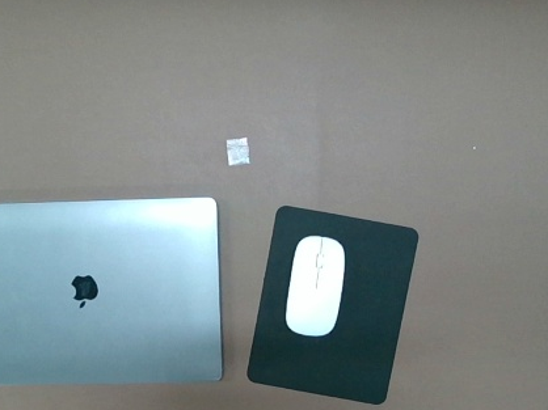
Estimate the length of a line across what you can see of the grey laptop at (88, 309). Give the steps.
Actual span ~ 20.6 cm
Edge pixels: (86, 202), (91, 381)
Apparent span = sqrt((91 - 86)**2 + (381 - 202)**2) = 179 px
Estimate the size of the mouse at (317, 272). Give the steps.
Actual span ~ 11.5 cm
Edge pixels: (308, 336), (323, 236)
Apparent span = sqrt((323 - 308)**2 + (336 - 236)**2) = 101 px
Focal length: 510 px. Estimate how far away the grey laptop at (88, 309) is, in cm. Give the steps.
Depth = focal length * actual span / apparent span = 510 * 20.6 / 179 = 58.7 cm
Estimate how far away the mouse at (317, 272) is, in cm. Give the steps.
Depth = focal length * actual span / apparent span = 510 * 11.5 / 101 = 58.1 cm
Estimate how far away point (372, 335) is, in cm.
58.0
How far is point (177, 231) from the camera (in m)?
0.571
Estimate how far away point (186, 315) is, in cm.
57.5
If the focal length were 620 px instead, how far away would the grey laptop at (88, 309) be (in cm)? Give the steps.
Depth = focal length * actual span / apparent span = 620 * 20.6 / 179 = 71.4 cm
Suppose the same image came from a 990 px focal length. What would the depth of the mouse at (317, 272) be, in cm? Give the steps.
Depth = focal length * actual span / apparent span = 990 * 11.5 / 101 = 112.7 cm
